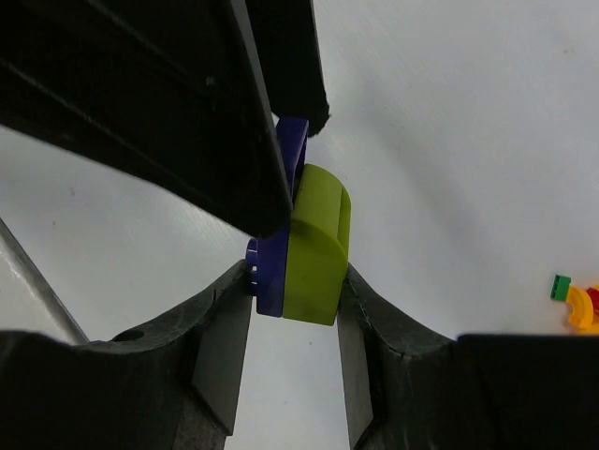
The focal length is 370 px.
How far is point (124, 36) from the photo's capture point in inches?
2.49

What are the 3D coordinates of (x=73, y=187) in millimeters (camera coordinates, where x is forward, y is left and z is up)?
(379, 243, 36)

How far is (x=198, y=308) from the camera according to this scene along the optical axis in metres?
0.09

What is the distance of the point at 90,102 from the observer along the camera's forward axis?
0.07 m

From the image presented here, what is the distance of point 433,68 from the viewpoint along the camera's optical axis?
34.3 centimetres

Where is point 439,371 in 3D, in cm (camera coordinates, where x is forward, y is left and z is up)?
(3.9, -1.4, -1.6)

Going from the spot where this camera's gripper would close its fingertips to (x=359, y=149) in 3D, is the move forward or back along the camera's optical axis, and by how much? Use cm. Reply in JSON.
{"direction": "forward", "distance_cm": 20.3}

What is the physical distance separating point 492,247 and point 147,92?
13.80 inches

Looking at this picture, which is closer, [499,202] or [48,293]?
[499,202]

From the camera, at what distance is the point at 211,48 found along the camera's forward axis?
6.5cm

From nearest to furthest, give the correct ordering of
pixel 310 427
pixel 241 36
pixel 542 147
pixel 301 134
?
pixel 241 36, pixel 301 134, pixel 542 147, pixel 310 427

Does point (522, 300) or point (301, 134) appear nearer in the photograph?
point (301, 134)

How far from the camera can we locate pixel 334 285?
0.12 meters

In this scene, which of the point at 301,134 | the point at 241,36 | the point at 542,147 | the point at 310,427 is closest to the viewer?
the point at 241,36

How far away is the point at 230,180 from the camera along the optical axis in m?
0.08

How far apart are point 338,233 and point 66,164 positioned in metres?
0.37

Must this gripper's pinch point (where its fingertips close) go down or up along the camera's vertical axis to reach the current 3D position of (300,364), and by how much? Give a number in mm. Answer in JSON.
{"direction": "down", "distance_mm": 124}

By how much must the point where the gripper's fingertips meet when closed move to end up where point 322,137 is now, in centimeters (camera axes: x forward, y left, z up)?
(20.6, -2.0, 10.1)

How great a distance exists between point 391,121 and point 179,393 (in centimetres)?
32.7

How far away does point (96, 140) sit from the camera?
0.07 meters

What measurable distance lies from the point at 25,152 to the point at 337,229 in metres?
0.41

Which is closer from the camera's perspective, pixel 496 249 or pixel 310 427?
pixel 496 249

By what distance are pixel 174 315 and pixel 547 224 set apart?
363mm

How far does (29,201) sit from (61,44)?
40.6cm

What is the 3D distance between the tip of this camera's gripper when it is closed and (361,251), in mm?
217

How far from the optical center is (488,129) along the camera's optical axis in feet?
1.12

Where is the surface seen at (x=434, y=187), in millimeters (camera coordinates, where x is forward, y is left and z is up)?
(349, -122, 33)
